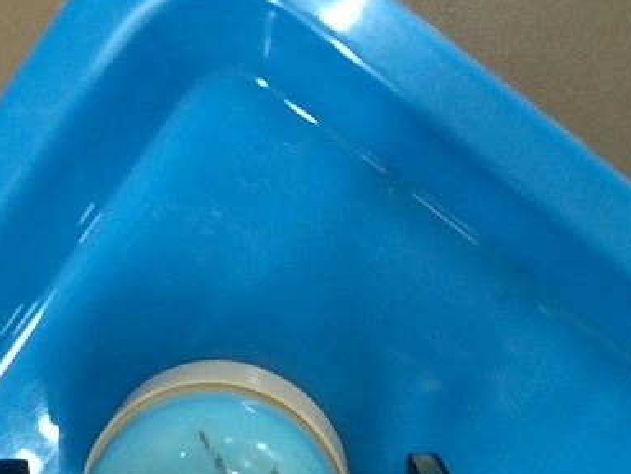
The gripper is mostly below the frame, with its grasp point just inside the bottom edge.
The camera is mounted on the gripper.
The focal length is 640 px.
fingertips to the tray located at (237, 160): 7.9 cm
